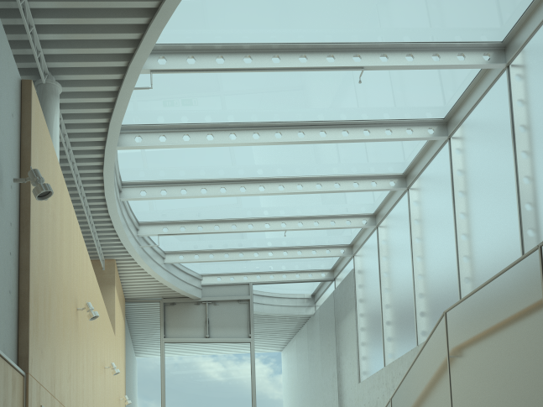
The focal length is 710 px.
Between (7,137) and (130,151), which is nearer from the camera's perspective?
(7,137)

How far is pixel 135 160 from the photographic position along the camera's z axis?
1054cm

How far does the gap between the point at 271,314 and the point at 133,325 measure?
10.1 ft

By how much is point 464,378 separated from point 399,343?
21.4 ft

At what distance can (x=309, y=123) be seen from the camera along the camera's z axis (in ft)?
32.9

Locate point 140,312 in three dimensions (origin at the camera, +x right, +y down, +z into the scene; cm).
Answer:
(-288, 233, 1565)

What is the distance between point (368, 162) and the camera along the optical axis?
448 inches

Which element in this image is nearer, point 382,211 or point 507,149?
point 507,149

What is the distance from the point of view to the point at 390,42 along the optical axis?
8526mm

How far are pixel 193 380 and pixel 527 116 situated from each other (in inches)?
375

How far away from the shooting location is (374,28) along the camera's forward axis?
8.25 metres

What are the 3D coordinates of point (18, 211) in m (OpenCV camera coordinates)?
(-1.69, 0.06, 4.94)

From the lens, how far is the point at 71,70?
7.53 meters

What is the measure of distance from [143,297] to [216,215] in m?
3.94

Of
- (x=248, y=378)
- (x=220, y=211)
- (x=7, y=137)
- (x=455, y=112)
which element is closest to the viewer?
(x=7, y=137)

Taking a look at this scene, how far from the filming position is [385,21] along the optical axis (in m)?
8.16

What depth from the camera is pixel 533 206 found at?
25.6 ft

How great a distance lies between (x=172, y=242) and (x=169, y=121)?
472 centimetres

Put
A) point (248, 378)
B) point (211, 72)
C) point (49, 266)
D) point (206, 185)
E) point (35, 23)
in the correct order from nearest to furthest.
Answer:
1. point (49, 266)
2. point (35, 23)
3. point (211, 72)
4. point (206, 185)
5. point (248, 378)

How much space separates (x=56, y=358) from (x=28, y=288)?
3.86 feet

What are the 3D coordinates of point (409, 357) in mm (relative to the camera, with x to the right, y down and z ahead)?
(2185, 2376, 11102)

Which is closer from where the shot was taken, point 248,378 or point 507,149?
point 507,149

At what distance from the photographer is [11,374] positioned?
418 cm
